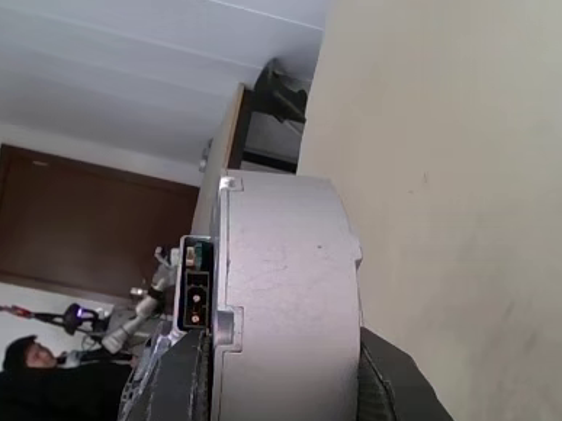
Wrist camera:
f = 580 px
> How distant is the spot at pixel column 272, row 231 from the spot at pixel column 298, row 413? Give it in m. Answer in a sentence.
The distance is about 0.032 metres.
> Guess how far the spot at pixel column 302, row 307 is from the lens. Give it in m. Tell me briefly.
Roughly 0.095 metres.
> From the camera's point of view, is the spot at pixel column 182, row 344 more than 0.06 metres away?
Yes
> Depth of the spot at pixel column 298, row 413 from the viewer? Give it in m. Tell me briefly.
0.089 metres or so.
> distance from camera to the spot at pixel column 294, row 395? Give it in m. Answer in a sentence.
I'd say 0.089 metres.
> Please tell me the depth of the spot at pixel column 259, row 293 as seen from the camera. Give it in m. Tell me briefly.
Close to 0.094 metres.
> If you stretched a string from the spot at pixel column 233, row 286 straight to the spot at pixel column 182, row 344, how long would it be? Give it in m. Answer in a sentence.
I'd say 0.013 metres.
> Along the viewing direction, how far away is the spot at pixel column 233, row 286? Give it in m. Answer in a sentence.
It's about 0.094 metres away.
